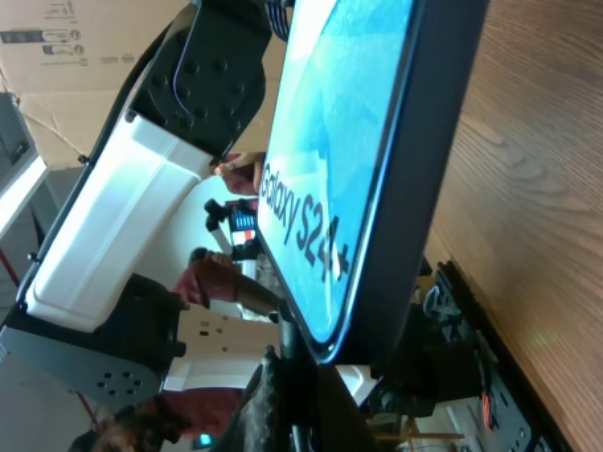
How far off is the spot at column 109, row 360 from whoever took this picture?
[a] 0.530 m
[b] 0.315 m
b
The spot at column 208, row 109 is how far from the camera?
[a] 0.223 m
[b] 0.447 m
a
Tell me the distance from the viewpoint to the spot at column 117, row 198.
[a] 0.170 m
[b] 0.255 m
b
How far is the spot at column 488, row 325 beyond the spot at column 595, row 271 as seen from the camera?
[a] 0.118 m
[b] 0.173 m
b
